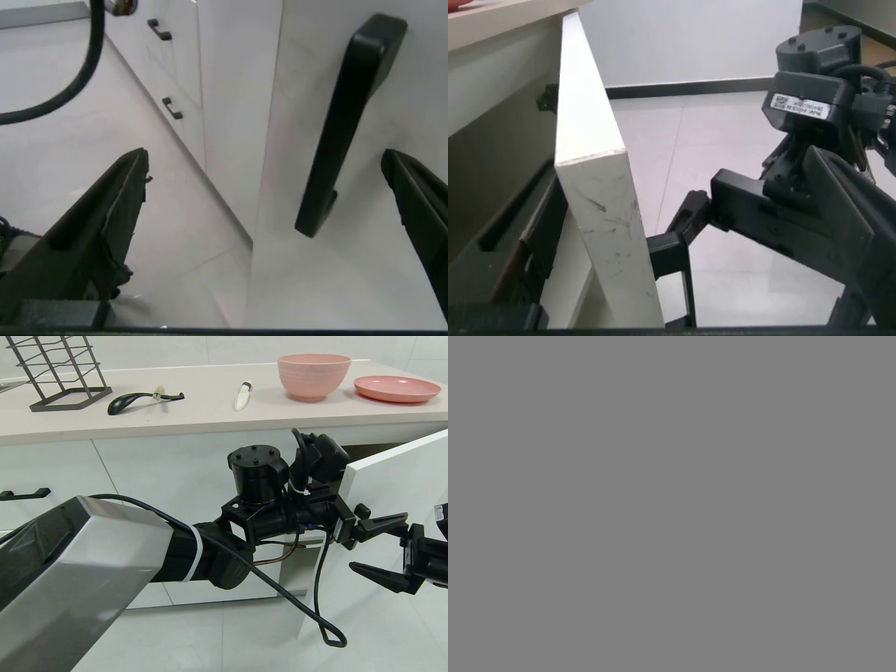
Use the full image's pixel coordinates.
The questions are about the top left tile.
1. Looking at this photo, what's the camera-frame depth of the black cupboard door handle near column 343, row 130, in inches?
The estimated depth of the black cupboard door handle near column 343, row 130 from the camera is 4.4 inches.
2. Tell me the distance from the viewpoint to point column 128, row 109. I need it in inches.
From the viewpoint of this photo, point column 128, row 109 is 47.5 inches away.
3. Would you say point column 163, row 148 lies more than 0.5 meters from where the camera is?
yes
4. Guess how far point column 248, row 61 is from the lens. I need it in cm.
In this image, the depth of point column 248, row 61 is roughly 44.8 centimeters.
